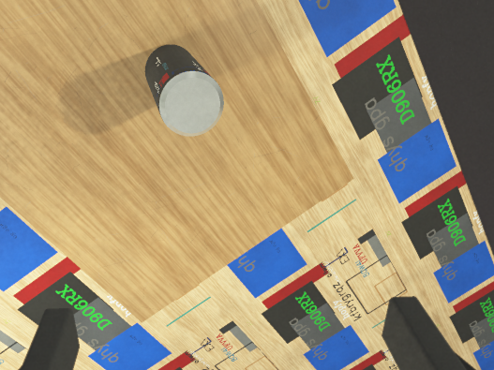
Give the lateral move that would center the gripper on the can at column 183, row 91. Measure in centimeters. 1.8 centimeters to the left.
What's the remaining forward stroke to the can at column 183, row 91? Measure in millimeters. Approx. 257 millimeters.
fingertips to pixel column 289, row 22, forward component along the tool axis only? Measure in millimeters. Approx. 411 millimeters.
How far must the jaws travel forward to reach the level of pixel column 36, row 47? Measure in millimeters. Approx. 368 millimeters.
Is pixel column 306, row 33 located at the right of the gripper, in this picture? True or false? True.
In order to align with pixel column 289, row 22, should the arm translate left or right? Right.
